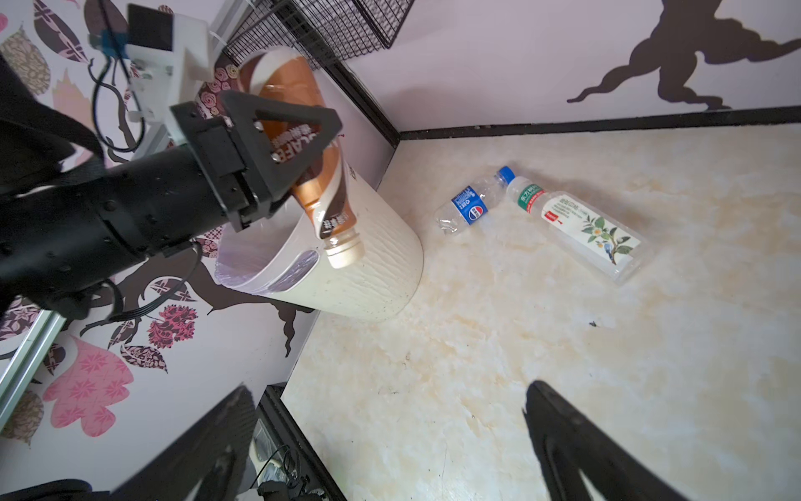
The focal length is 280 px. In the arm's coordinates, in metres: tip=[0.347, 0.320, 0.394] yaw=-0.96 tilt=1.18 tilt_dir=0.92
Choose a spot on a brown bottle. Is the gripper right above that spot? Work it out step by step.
Brown bottle: at (322, 191)
Going straight down, the gripper lands at: (569, 432)
Offset right in the image ≈ -0.073 m
Offset up in the image ≈ 0.143 m
Image right, in the arm's axes = (cos(yaw), sin(yaw)) = (cos(-0.96), sin(-0.96)) = (0.574, -0.819)
Image up, in the arm's axes = (-sin(yaw), cos(yaw)) = (0.819, 0.574)
Move = offset right × image right + offset up × image up = -0.073 × (0.574, -0.819) + 0.143 × (0.819, 0.574) = (0.075, 0.142) m
New position = tip + move = (0.347, 0.320) + (0.075, 0.142) = (0.422, 0.462) m
Distance to move = √(0.075² + 0.142²) = 0.161 m
Lined up (within 0.02 m)? 0.161 ≥ 0.02, so no
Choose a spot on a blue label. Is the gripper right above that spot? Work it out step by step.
Blue label: at (470, 208)
Going straight down, the gripper lands at: (569, 432)
Offset right in the image ≈ -0.043 m
Offset up in the image ≈ 0.317 m
Image right, in the arm's axes = (cos(yaw), sin(yaw)) = (cos(-0.96), sin(-0.96)) = (0.574, -0.819)
Image up, in the arm's axes = (-sin(yaw), cos(yaw)) = (0.819, 0.574)
Move = offset right × image right + offset up × image up = -0.043 × (0.574, -0.819) + 0.317 × (0.819, 0.574) = (0.235, 0.217) m
New position = tip + move = (0.347, 0.320) + (0.235, 0.217) = (0.582, 0.537) m
Distance to move = √(0.235² + 0.217²) = 0.320 m
Lined up (within 0.02 m)? 0.320 ≥ 0.02, so no
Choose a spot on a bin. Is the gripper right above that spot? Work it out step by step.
Bin: at (372, 268)
Going straight down, the gripper lands at: (569, 432)
Offset right in the image ≈ -0.194 m
Offset up in the image ≈ 0.213 m
Image right, in the arm's axes = (cos(yaw), sin(yaw)) = (cos(-0.96), sin(-0.96)) = (0.574, -0.819)
Image up, in the arm's axes = (-sin(yaw), cos(yaw)) = (0.819, 0.574)
Move = offset right × image right + offset up × image up = -0.194 × (0.574, -0.819) + 0.213 × (0.819, 0.574) = (0.063, 0.281) m
New position = tip + move = (0.347, 0.320) + (0.063, 0.281) = (0.410, 0.601) m
Distance to move = √(0.063² + 0.281²) = 0.288 m
Lined up (within 0.02 m)? 0.288 ≥ 0.02, so no
